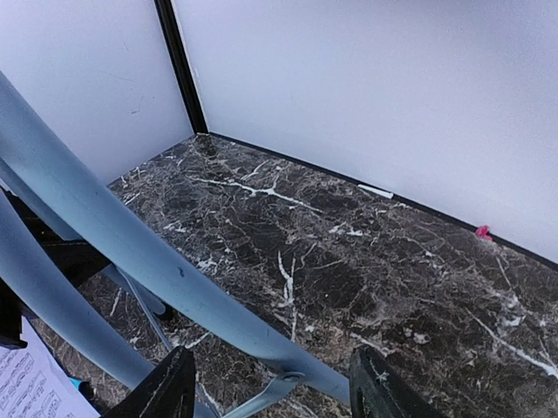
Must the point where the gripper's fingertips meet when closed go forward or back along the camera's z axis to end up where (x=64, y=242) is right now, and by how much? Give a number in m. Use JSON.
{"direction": "forward", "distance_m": 0.044}

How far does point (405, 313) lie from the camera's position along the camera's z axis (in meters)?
0.265

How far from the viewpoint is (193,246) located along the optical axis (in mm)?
400

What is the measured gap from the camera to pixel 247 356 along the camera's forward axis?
264 millimetres

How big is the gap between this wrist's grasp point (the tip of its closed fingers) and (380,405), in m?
0.041

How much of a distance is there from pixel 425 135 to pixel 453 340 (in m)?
0.252

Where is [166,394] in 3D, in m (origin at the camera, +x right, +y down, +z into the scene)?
(-0.029, 0.050, 0.067)

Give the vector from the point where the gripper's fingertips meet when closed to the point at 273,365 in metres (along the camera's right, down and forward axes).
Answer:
(0.001, 0.009, 0.013)

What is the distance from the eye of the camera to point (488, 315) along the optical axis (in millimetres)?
234

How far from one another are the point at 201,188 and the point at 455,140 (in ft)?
1.334

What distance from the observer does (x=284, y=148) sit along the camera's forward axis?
578mm

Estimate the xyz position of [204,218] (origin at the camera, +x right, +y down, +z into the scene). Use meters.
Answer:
(-0.101, 0.012, 0.446)

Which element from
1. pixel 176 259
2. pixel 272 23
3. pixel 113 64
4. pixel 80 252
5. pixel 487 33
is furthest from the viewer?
pixel 113 64

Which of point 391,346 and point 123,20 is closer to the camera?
point 391,346

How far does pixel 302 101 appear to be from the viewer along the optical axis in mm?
477

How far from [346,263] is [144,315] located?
0.246 metres

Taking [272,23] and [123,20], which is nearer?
[272,23]

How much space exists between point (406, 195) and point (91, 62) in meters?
0.685

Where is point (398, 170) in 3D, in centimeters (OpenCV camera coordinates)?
(18.8, -5.8, 40.9)

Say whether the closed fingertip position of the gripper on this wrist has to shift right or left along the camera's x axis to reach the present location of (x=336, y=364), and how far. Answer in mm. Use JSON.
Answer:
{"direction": "right", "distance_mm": 59}

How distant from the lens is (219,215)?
0.445 m

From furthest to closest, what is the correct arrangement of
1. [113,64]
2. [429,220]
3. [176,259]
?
[113,64] > [429,220] > [176,259]

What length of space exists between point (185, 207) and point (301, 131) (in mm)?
241

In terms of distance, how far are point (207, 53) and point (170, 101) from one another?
0.178 metres

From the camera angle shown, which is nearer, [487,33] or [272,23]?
[487,33]

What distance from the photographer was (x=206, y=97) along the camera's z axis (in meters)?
0.694

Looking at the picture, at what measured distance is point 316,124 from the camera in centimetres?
48.2
